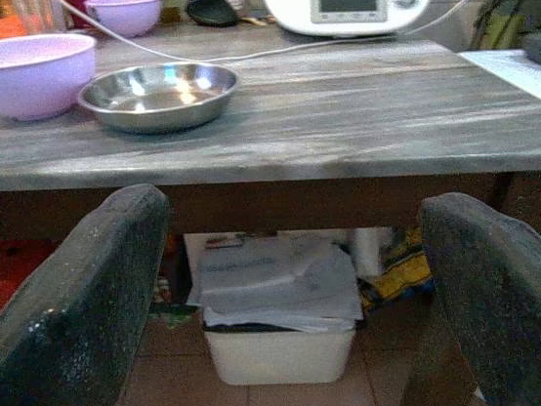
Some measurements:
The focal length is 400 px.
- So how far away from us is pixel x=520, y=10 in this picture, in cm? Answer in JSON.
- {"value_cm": 73.7}
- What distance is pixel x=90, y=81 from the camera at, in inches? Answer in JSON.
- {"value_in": 15.4}
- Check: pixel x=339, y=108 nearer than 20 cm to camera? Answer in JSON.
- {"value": false}
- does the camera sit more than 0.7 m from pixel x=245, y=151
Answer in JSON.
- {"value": false}
